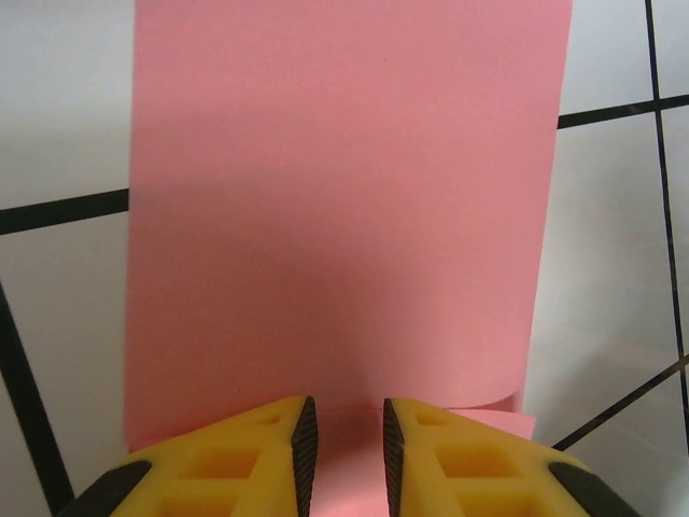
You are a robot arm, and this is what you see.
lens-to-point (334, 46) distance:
9.4 centimeters.
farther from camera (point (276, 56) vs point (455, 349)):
Point (455, 349).
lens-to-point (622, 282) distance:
14.7 centimeters.
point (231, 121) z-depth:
8.5 centimeters.
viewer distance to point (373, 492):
10.4 centimeters.
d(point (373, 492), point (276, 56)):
10.3 centimeters.
